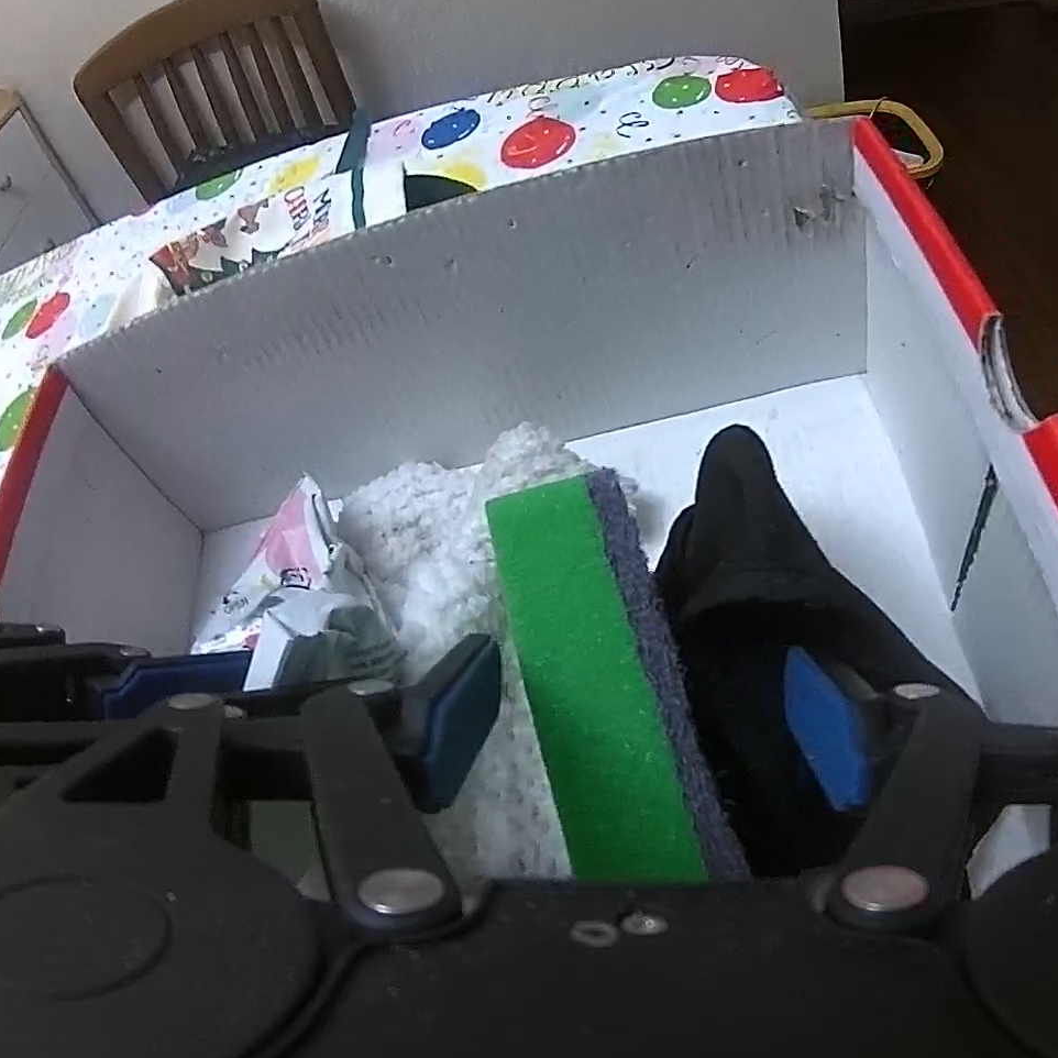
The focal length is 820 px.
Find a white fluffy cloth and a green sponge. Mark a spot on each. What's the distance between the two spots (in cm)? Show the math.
White fluffy cloth: at (417, 526), depth: about 27.8 cm
Green sponge: at (594, 704), depth: about 15.0 cm
Offset across the image: about 7.4 cm
Depth offset = 27.8 - 15.0 = 12.8 cm
Total distance = sqrt(offset across the image^2 + depth offset^2) = sqrt(7.4^2 + 12.8^2) = 14.8 cm
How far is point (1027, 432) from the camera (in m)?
0.15
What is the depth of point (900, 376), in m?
0.24
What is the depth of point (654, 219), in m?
0.23
